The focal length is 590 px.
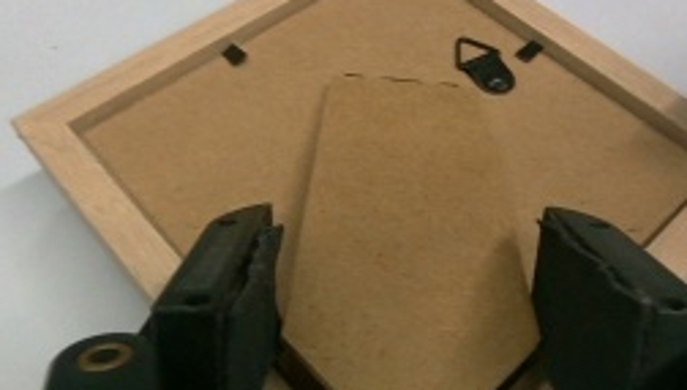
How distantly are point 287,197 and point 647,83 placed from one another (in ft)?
0.292

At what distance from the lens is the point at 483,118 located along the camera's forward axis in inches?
5.29

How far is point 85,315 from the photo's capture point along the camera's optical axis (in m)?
0.139

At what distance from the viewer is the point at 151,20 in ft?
0.647

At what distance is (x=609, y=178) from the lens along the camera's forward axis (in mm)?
129

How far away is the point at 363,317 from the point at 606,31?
14.8cm

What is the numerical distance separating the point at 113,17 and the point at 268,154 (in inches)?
3.95

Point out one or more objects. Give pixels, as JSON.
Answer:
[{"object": "small metal hanger", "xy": [486, 64]}]

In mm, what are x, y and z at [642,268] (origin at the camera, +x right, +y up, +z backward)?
(38, -9, -74)

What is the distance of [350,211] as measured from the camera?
11.2 cm

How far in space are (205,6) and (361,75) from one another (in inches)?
3.20

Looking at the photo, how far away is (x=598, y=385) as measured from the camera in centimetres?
7.3

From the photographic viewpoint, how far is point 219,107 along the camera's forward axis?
14.0 centimetres

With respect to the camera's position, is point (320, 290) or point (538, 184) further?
point (538, 184)

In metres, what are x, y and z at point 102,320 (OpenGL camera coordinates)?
(-0.057, -0.030, -0.138)

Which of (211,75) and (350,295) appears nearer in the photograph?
(350,295)

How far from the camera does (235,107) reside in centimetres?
14.0

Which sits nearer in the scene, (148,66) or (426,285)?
(426,285)
